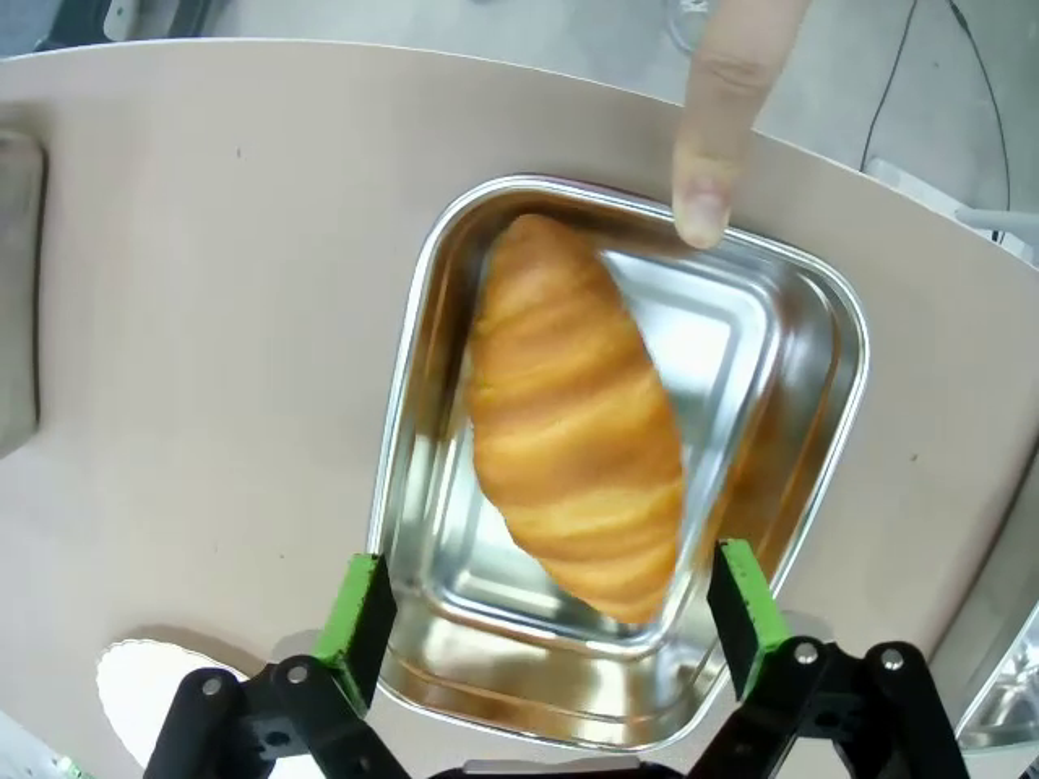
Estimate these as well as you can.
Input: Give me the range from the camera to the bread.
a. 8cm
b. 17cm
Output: b.
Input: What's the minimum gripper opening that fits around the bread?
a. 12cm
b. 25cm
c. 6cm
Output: c.
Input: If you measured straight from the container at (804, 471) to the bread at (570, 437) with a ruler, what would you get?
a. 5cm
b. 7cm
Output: b.
